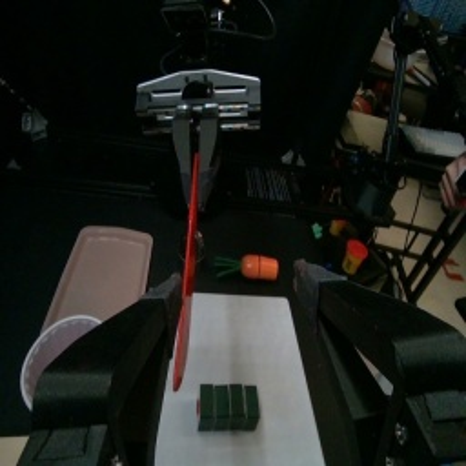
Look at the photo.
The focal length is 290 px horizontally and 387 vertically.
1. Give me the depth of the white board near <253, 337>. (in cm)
51.5 cm
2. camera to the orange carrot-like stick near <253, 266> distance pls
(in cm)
57.0 cm
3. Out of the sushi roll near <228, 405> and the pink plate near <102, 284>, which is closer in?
the sushi roll
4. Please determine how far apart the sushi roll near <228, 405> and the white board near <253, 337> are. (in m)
0.130 m
